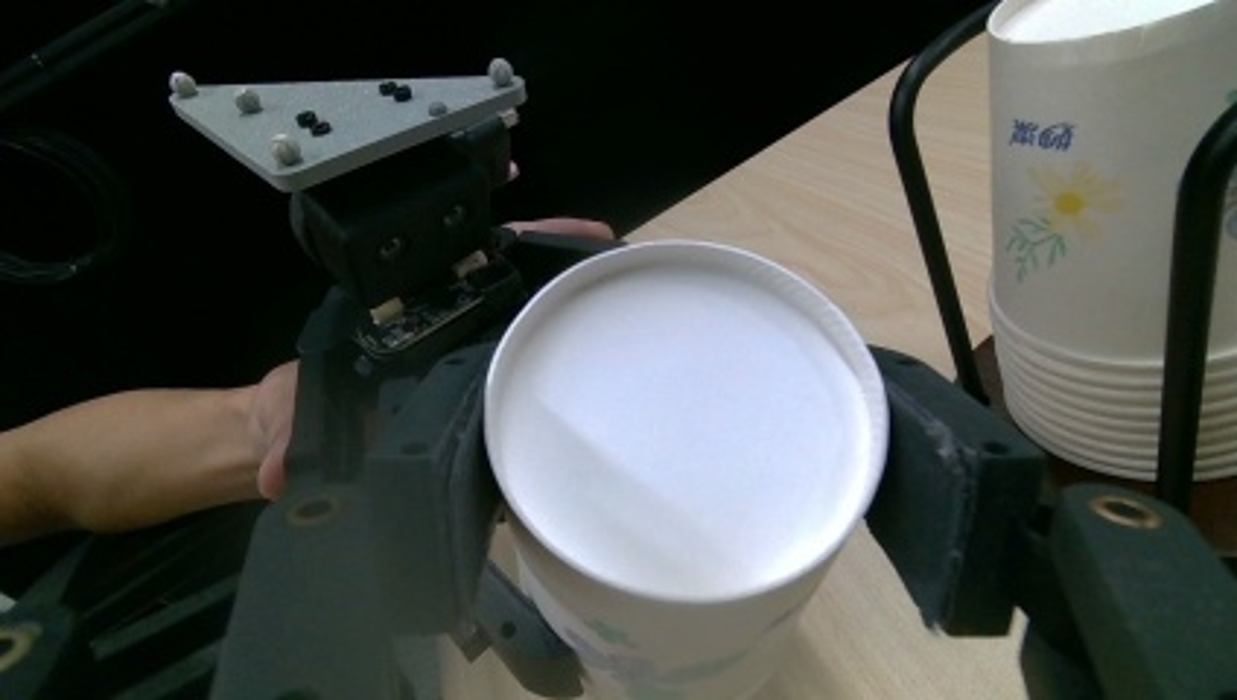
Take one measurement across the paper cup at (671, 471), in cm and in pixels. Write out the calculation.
Physical size ≈ 4.7 cm
Endpoints: (494, 471), (879, 471)
Apparent size = 879 − 494 = 385 px
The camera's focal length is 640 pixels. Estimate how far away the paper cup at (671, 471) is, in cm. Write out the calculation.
Distance = focal length × physical size ÷ apparent size = 640 × 4.7 ÷ 385 = 7.8 cm
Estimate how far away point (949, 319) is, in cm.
20.0
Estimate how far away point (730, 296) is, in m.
0.088
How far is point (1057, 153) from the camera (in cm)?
13.8
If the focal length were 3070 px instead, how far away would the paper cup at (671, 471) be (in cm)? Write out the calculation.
Distance = focal length × physical size ÷ apparent size = 3070 × 4.7 ÷ 385 = 37.5 cm
